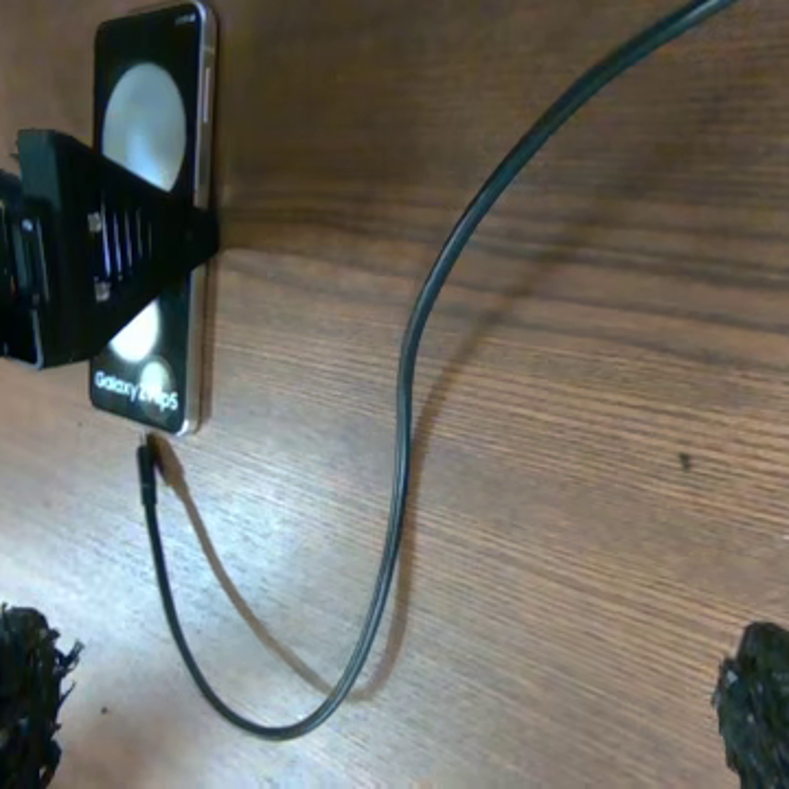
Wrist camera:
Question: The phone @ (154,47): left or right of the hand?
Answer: left

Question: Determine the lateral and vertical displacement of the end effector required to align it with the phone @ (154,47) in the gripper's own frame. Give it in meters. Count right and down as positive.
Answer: -0.097, -0.079

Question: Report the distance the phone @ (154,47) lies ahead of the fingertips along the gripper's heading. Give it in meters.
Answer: 0.233

